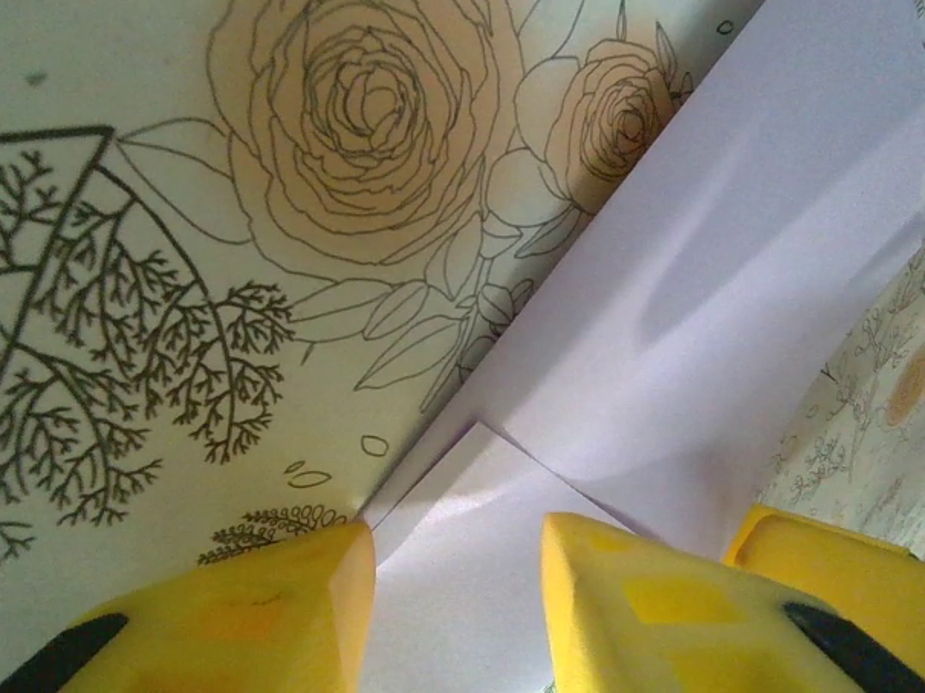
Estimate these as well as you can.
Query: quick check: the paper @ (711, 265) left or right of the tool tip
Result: Looks like right.
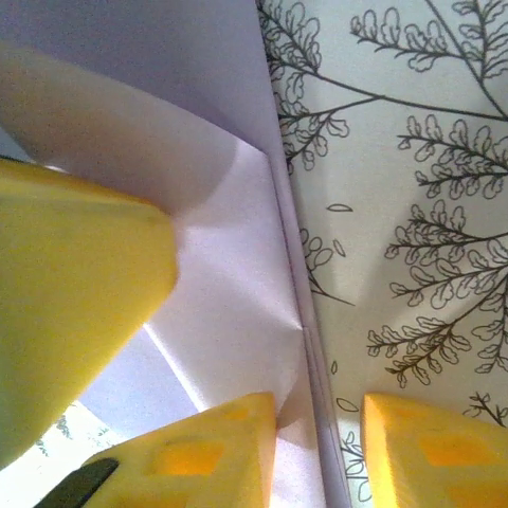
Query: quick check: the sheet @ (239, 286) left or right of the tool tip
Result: Looks like left.
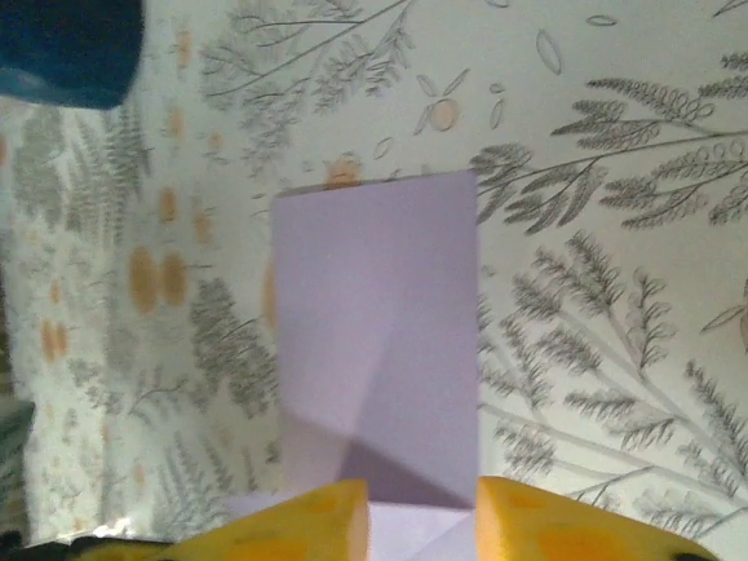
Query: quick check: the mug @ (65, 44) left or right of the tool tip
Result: Looks like left.
